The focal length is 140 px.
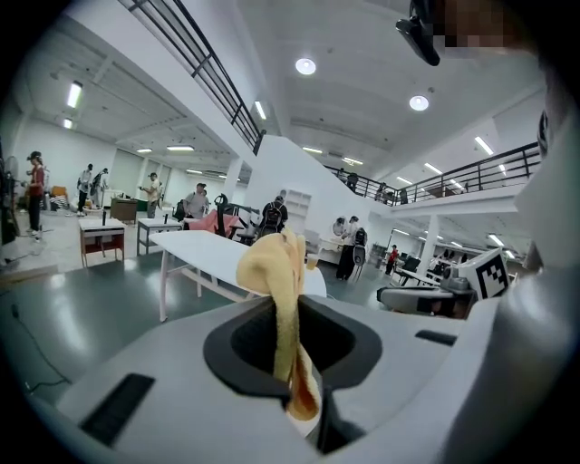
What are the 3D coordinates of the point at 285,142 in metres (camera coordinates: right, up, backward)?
(-0.110, 2.803, -3.911)

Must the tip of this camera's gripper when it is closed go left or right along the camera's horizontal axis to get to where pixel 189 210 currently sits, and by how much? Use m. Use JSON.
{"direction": "left", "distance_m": 2.340}

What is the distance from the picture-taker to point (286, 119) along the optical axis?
5.413 metres

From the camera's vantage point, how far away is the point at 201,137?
2668 millimetres

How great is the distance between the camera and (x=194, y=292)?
125.3cm

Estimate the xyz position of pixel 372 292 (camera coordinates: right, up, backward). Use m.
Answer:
(1.882, -1.396, -2.646)

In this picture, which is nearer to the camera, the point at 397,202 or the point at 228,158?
the point at 228,158

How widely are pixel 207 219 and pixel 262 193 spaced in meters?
2.113

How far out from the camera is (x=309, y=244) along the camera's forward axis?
3.879 m

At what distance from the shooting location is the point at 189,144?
3.067m

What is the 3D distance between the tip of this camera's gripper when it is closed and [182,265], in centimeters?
224.4

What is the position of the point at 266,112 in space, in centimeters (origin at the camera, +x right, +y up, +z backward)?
(-101.3, 531.7, -498.7)

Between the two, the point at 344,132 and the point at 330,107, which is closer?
the point at 330,107

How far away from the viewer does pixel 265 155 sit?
13.086 ft

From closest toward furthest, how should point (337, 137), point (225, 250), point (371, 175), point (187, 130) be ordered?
1. point (225, 250)
2. point (187, 130)
3. point (337, 137)
4. point (371, 175)

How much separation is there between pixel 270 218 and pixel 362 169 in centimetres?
846.8

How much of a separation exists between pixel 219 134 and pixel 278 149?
2.145m

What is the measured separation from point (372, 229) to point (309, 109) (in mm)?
6300

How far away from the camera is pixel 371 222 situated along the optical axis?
5.988 metres

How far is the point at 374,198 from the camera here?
553.5 cm

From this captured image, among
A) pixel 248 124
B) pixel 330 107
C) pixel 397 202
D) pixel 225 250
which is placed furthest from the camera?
pixel 397 202

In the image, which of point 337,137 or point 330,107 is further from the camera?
point 337,137

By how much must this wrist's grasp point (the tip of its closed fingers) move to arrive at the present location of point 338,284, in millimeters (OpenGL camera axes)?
(1041, -1096, -2607)

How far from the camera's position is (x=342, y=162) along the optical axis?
8.024 metres

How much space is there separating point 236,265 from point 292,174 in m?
3.728

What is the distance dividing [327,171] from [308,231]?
1.908 m

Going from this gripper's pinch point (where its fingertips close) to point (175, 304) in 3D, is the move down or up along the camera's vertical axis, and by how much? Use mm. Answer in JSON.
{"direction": "down", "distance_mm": 653}
